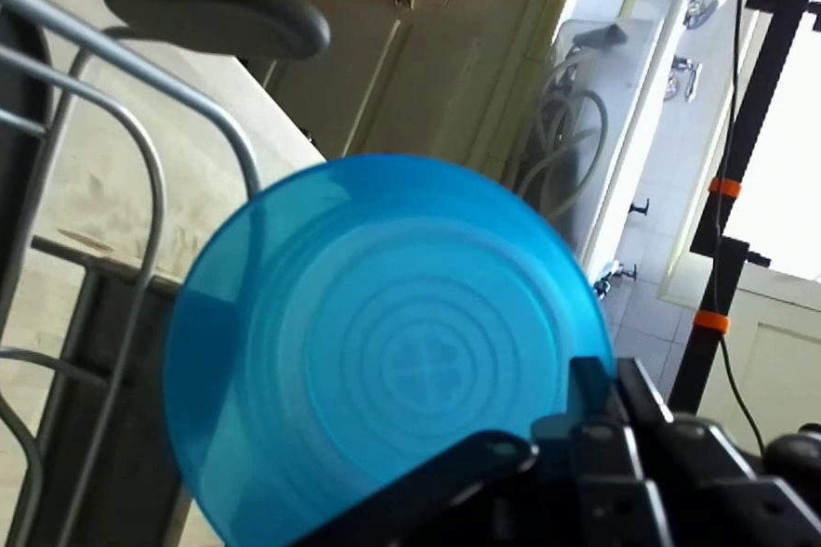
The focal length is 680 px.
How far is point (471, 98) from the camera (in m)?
0.94
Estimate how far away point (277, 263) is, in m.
0.18
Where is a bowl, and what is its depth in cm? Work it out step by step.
Position in the image: (425, 360)
Endpoints: (167, 418), (559, 239)
Apparent span = √((559 − 167)² + (418 − 239)²) = 431 px
Physical span ≈ 11.3 cm
Depth = focal length × physical span / apparent span = 680 × 11.3 / 431 = 17.8 cm
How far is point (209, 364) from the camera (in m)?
0.18
